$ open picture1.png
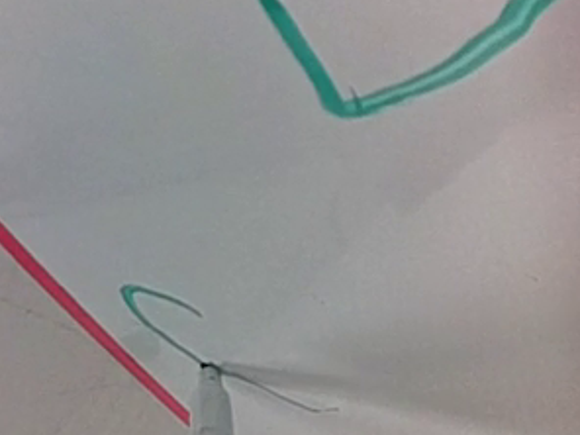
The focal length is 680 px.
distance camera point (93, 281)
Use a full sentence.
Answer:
Judging by eye, point (93, 281) is 5.2 in from the camera.
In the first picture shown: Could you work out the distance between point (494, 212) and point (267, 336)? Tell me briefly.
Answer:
The distance separating point (494, 212) and point (267, 336) is roughly 2.3 in.
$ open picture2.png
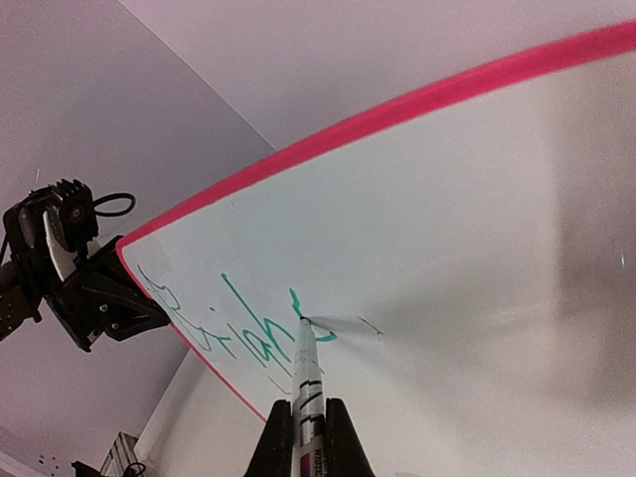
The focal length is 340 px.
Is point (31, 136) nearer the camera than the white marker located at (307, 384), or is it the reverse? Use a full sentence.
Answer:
Of the white marker located at (307, 384) and point (31, 136), the one nearer the lens is the white marker located at (307, 384).
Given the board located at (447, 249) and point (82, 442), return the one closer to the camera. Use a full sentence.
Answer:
Between the board located at (447, 249) and point (82, 442), the one that comes first in depth is the board located at (447, 249).
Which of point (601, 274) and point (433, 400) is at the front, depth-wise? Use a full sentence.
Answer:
Of point (601, 274) and point (433, 400), the camera is closer to point (601, 274).
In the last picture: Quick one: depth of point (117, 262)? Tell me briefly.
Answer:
The z-distance from the camera to point (117, 262) is 10.3 in.
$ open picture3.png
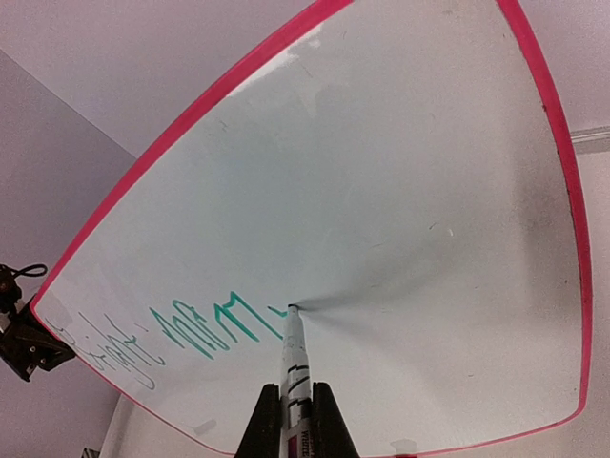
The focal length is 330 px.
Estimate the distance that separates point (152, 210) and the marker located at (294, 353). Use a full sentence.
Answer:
Taking depth into account, point (152, 210) and the marker located at (294, 353) are 3.2 in apart.
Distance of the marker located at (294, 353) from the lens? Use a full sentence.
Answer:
The camera sees the marker located at (294, 353) at a depth of 4.4 in.
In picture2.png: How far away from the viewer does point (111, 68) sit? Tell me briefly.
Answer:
The photo places point (111, 68) at a depth of 21.7 in.
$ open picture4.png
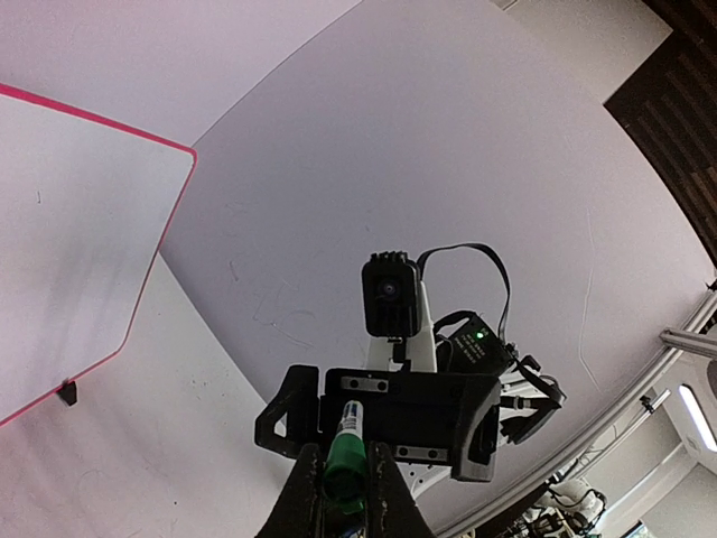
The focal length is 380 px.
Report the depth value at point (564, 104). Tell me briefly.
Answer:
The depth of point (564, 104) is 27.0 in.
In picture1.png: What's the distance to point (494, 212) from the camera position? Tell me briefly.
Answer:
The depth of point (494, 212) is 3.2 in.
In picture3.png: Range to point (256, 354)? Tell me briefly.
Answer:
Point (256, 354) is at a depth of 6.9 in.
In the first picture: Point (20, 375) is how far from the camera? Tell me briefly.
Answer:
Measured from the camera, point (20, 375) is 12.5 in away.
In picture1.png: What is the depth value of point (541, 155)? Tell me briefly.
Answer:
Measured from the camera, point (541, 155) is 2.8 in away.
